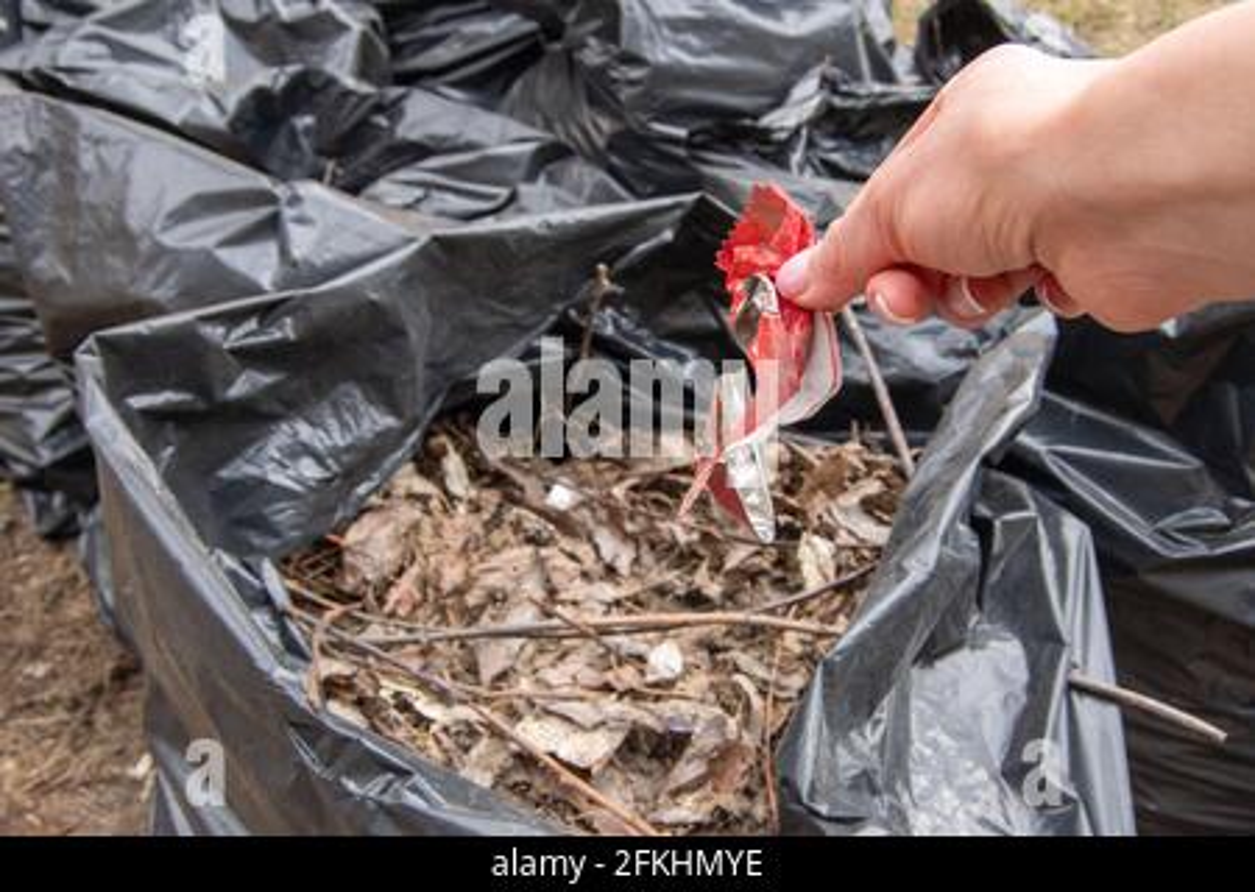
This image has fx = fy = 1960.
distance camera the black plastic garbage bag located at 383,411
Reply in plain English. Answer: The estimated depth of the black plastic garbage bag located at 383,411 from the camera is 94.7 centimetres.
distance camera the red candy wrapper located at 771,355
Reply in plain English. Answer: The estimated depth of the red candy wrapper located at 771,355 from the camera is 73.1 centimetres.
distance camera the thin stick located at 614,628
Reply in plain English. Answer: The estimated depth of the thin stick located at 614,628 from the camera is 88.9 centimetres.
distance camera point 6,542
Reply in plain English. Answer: The estimated depth of point 6,542 from the camera is 111.9 centimetres.
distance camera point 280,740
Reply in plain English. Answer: The estimated depth of point 280,740 from the camera is 79.6 centimetres.
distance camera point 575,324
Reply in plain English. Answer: The estimated depth of point 575,324 from the camera is 102.2 centimetres.
